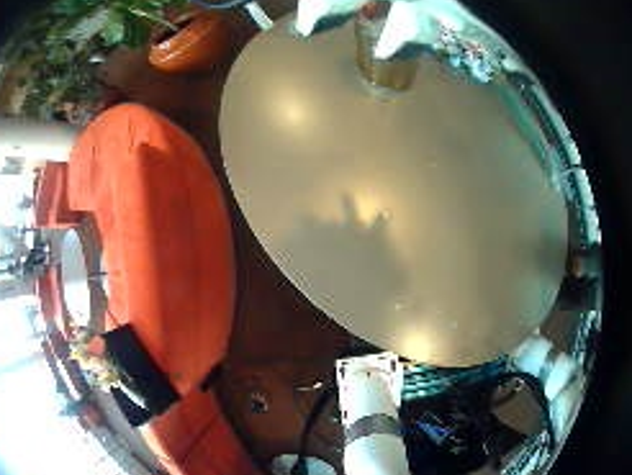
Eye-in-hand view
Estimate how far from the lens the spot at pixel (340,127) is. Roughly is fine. That's 304 millimeters.
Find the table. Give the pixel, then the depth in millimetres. (425,224), 281 millimeters
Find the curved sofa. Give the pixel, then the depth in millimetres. (155,224), 505 millimeters
